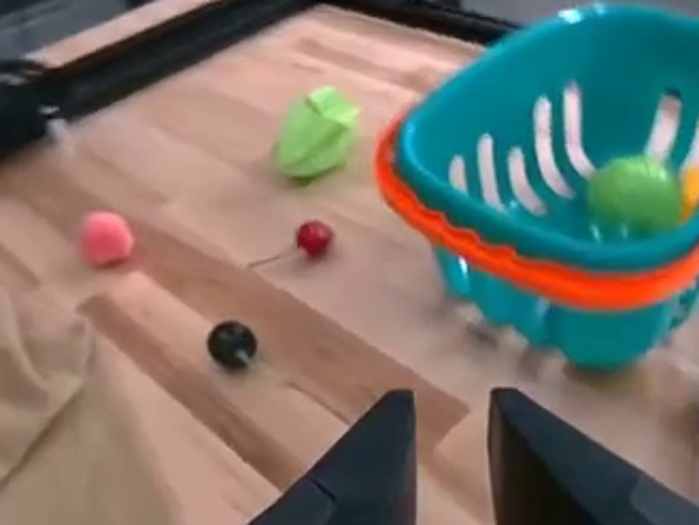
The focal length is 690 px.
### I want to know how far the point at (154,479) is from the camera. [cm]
Maybe 31.2 cm.

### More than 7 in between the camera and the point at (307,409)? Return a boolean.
True

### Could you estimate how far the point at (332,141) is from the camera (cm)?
About 47.8 cm.

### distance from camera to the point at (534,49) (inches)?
Roughly 15.1 in from the viewpoint.

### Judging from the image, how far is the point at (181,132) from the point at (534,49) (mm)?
About 295 mm.

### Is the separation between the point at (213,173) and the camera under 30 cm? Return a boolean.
False

